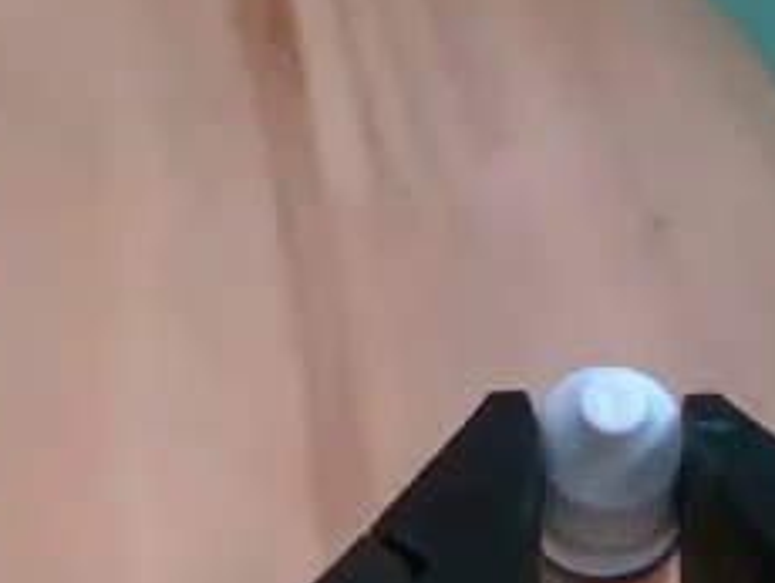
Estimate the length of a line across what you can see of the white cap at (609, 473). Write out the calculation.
Physical size ≈ 2.0 cm
Opposite edges: (609, 369), (609, 577)
Apparent size = 577 - 369 = 208 px
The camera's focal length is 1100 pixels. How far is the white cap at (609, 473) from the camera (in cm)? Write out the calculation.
Depth = focal length × physical size / apparent size = 1100 × 2.0 / 208 = 10.6 cm
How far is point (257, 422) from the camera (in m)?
0.190
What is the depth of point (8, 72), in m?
0.267
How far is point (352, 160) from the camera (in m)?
0.221
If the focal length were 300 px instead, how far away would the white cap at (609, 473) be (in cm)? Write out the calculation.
Depth = focal length × physical size / apparent size = 300 × 2.0 / 208 = 2.9 cm
